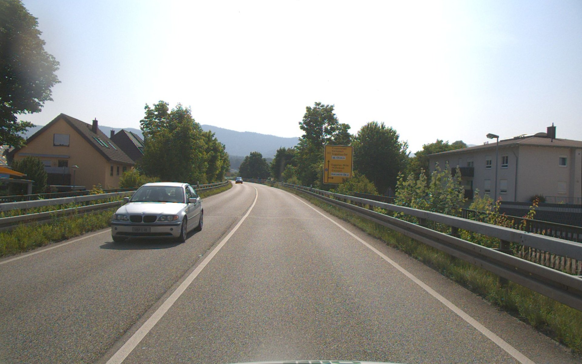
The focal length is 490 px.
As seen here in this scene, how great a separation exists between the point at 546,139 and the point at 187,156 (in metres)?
43.7

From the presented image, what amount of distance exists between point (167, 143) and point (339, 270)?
30.0 meters

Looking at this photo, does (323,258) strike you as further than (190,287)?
Yes

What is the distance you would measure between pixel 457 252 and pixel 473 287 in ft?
2.36

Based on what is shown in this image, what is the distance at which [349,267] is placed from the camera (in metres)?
8.75

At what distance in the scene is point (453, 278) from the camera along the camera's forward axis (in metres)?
7.82

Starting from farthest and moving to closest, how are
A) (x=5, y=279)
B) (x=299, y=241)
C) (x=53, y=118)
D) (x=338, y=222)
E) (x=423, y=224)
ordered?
(x=53, y=118), (x=338, y=222), (x=299, y=241), (x=423, y=224), (x=5, y=279)

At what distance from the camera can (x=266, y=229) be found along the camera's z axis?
15.5 meters

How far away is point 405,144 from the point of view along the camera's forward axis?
7195 cm

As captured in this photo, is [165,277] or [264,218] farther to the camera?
[264,218]

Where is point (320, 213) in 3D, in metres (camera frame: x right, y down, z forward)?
(1.22, 1.60, 23.70)

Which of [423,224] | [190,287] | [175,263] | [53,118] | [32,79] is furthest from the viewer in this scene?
[53,118]

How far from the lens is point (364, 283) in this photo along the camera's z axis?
24.4 ft

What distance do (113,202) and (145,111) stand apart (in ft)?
81.3

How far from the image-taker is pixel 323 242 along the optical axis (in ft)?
40.3

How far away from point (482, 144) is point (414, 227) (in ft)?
212

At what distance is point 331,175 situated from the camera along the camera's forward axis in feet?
130

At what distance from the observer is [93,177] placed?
51.2 m

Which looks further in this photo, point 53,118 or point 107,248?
point 53,118

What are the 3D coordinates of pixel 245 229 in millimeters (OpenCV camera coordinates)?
(-1564, 1517, 15409)

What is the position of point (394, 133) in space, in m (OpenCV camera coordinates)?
(14.24, -6.35, 70.75)

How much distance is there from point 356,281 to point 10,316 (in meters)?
4.67

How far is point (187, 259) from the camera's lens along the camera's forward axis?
9.50m
